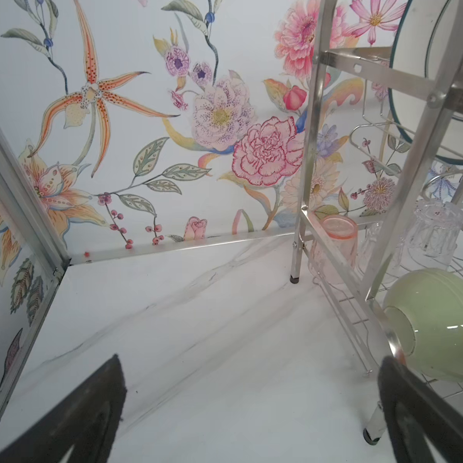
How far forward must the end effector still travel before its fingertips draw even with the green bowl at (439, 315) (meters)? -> Approx. 0.130 m.
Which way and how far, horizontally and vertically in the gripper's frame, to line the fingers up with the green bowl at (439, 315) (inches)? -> It's 7.5 in right and 4.1 in down in the gripper's frame.
